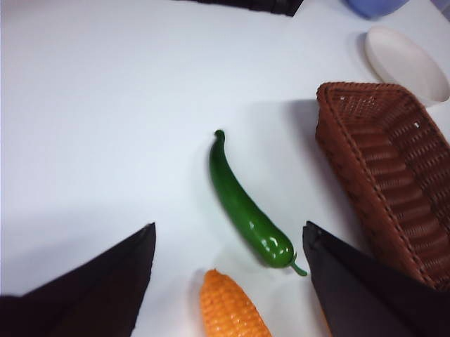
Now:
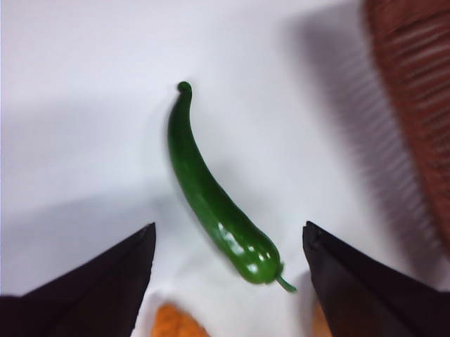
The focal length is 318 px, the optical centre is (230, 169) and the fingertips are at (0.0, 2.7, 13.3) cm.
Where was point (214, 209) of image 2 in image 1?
[246, 208]
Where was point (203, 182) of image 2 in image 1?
[237, 191]
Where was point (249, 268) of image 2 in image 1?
[270, 255]
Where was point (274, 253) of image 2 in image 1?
[289, 246]
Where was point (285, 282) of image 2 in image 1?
[297, 267]
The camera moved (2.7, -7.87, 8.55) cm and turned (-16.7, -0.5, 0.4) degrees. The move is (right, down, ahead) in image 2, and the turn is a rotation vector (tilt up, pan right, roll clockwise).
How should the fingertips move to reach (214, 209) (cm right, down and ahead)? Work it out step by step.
Same point in image 1: (246, 208)
Lens distortion: small
With the camera's turn undone = (246, 208) rotated by (16.7, 0.5, -0.4) degrees = (249, 114)
Parallax in y = 114 - 209 = -95 px
Pixels from centre = 114 - 169 = -55 px
Depth = (focal length · move down - pixels from centre · move ahead) / parallax = (318 · (-7.87) - (-55) · 8.55) / (-95) = (-2502.66 - (-470.25)) / (-95) = -2032.41 / (-95) = 21.4 cm
Right of the camera = (x - centre x) · depth / focal length = (214 - 230) · 21.4 / 318 = -1.1 cm
Down from the camera = (y - centre y) · depth / focal length = (209 - 169) · 21.4 / 318 = 2.7 cm
Offset = (right, down, depth) - fingertips = (-1.1, 2.7, 21.4) - (0.0, 2.7, 13.3) = (-1.1, 0.0, 8.1) cm
Would the fingertips close on that exact spot? no
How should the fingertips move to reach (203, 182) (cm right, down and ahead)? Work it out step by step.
Same point in image 1: (237, 191)
Lens distortion: small
With the camera's turn undone = (237, 191) rotated by (16.7, 0.5, -0.4) degrees = (240, 97)
Parallax in y = 97 - 182 = -85 px
Pixels from centre = 97 - 169 = -72 px
Depth = (focal length · move down - pixels from centre · move ahead) / parallax = (318 · (-7.87) - (-72) · 8.55) / (-85) = (-2502.66 - (-615.6)) / (-85) = -1887.06 / (-85) = 22.2 cm
Right of the camera = (x - centre x) · depth / focal length = (203 - 230) · 22.2 / 318 = -1.9 cm
Down from the camera = (y - centre y) · depth / focal length = (182 - 169) · 22.2 / 318 = 0.9 cm
Offset = (right, down, depth) - fingertips = (-1.9, 0.9, 22.2) - (0.0, 2.7, 13.3) = (-1.9, -1.8, 8.9) cm
Would the fingertips close on that exact spot? no
